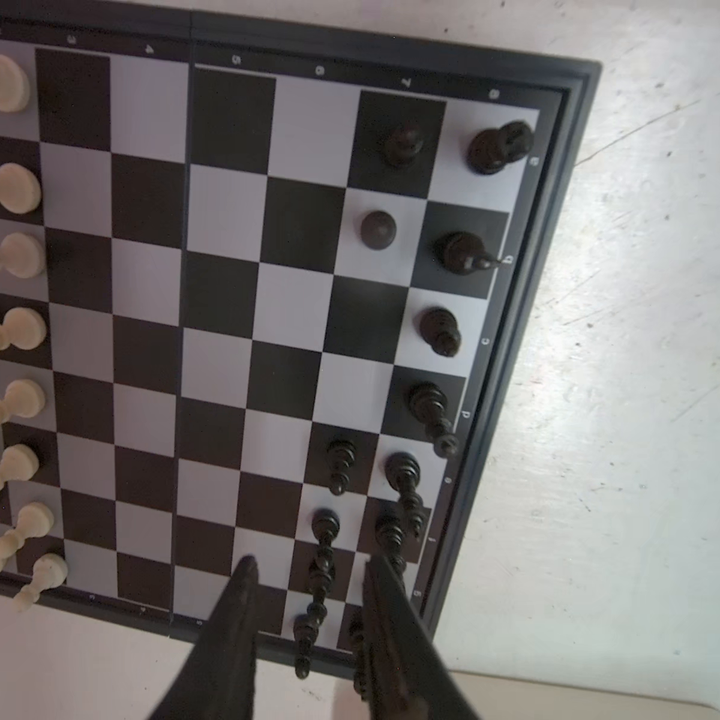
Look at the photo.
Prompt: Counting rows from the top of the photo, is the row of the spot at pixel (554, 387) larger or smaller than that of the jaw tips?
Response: The row number is smaller for the spot at pixel (554, 387).

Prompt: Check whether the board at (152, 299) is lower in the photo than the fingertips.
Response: No.

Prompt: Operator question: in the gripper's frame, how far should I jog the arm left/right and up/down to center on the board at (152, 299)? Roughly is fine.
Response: Go 6 cm to the left and 4 cm up.

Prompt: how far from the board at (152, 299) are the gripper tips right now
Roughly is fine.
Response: The gap is 11 cm.

